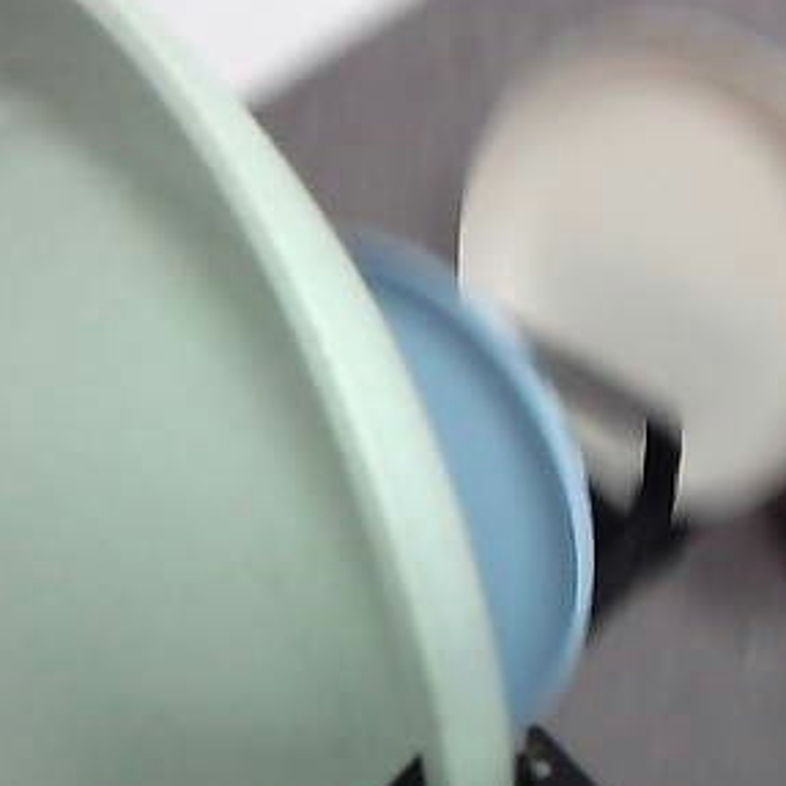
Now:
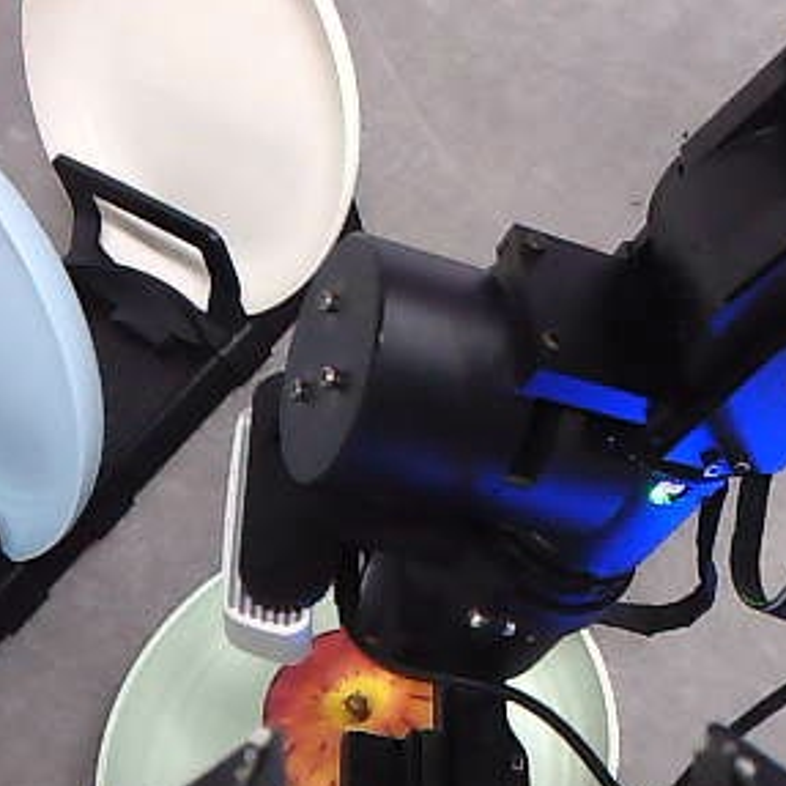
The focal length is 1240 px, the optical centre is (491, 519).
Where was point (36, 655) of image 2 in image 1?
out of view
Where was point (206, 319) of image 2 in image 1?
[627, 499]
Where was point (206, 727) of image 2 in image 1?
out of view
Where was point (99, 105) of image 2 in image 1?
[538, 258]
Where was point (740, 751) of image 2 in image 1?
on the gripper
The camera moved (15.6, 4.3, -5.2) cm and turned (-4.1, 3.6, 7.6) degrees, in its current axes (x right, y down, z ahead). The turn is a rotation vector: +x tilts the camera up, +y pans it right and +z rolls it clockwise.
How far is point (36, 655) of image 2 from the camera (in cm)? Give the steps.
Same point in image 1: out of view, so can't triangulate
Depth by eye ≈ 53.9 cm
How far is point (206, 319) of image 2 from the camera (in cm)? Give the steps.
Same point in image 1: (627, 499)
Lens distortion: small
Without the rotation = (627, 499) rotated by (4.1, -3.6, -7.6) degrees = (539, 398)
Disparity in x = 539 - 206 = 333 px
Pixels from centre = 539 - 491 = 48 px
Depth = (focal length * move right - pixels from centre * move ahead) / disparity = (1240 * 15.6 - 48 * (-5.2)) / 333 = (19344 - (-249.6)) / 333 = 19593.6 / 333 = 58.8 cm
